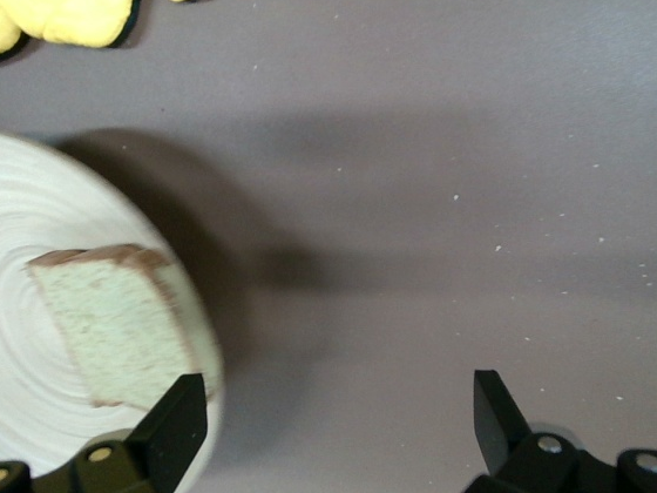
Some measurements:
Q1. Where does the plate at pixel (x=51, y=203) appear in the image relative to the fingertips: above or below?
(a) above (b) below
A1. (a)

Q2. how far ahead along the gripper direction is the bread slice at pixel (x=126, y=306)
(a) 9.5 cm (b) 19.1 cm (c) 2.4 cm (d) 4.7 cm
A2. (a)

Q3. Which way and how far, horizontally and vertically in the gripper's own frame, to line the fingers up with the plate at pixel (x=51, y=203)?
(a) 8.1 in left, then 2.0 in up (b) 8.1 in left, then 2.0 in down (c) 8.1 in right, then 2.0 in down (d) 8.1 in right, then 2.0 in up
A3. (a)

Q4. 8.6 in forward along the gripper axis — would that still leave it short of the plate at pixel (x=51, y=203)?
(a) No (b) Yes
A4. (a)

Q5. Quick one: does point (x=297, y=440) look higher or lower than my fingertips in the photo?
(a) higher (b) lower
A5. (b)

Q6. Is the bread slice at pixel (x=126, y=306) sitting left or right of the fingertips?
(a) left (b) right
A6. (a)

